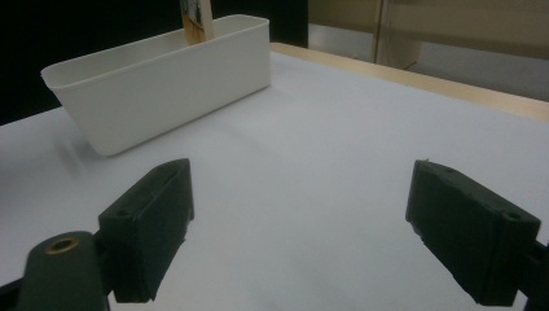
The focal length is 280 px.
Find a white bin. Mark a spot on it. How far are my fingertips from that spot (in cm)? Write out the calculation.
Where the fingertips would meet: pixel (296, 171), depth ≈ 11.2 cm
White bin: pixel (161, 83), depth ≈ 32.4 cm
Forward = object depth - fingertip depth = 32.4 - 11.2 = 21.2 cm
Right of the fingertips ≈ -13.9 cm
Down from the fingertips ≈ -8.9 cm
Straight-line distance = sqrt(forward^2 + right^2 + down^2) = sqrt(21.2^2 + (-13.9)^2 + (-8.9)^2) = 26.9 cm
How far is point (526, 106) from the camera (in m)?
0.367
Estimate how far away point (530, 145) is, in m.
0.276
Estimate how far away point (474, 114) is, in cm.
32.9
